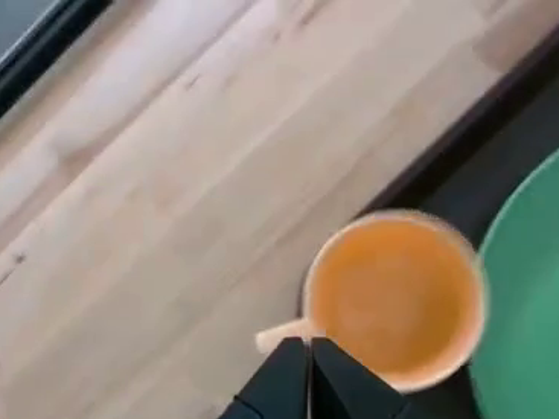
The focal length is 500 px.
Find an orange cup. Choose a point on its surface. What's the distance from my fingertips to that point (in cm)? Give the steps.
Where the fingertips would meet: at (313, 364), depth ~ 11.0 cm
Orange cup: at (396, 297), depth ~ 25.9 cm
Ahead = object depth - fingertip depth = 25.9 - 11.0 = 14.9 cm
Right of the fingertips ~ 5.7 cm
Down from the fingertips ~ -0.9 cm
Total distance = sqrt(ahead**2 + right**2 + down**2) = sqrt(14.9**2 + 5.7**2 + (-0.9)**2) = 16.0 cm
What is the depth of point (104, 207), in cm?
38.5
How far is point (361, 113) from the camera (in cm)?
34.8
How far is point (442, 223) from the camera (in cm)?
32.4
